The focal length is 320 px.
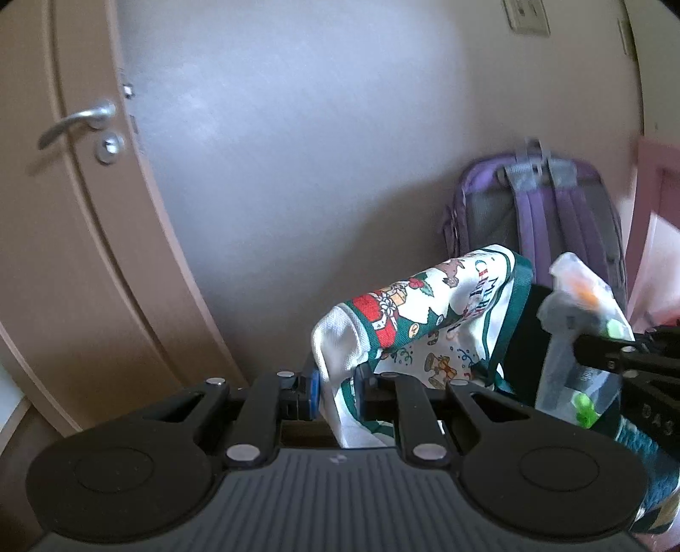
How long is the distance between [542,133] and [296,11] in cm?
46.4

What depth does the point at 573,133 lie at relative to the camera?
1.373 feet

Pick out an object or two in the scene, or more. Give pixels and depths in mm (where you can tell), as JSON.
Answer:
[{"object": "bag", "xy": [425, 323], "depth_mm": 146}, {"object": "wrapper", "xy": [583, 323]}, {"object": "door", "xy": [76, 221], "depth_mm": 410}]

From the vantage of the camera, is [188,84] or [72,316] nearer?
[188,84]

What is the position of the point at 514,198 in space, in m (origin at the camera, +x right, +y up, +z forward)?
(0.258, 0.120, 0.406)

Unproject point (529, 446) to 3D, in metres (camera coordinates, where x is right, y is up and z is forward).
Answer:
(0.042, -0.036, 0.053)

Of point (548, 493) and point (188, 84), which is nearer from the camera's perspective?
point (548, 493)

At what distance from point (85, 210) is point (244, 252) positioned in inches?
12.61

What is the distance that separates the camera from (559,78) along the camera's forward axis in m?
0.371

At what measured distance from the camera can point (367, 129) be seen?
0.467m

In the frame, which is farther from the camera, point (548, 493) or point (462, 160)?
point (462, 160)

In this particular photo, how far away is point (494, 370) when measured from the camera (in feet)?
0.657

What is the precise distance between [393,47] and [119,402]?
954 mm

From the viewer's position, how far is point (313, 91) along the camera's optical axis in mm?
438

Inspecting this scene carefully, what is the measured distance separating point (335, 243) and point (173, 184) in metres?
0.327

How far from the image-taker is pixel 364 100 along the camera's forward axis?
442mm

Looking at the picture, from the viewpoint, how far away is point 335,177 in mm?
512

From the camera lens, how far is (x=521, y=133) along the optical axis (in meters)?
0.440
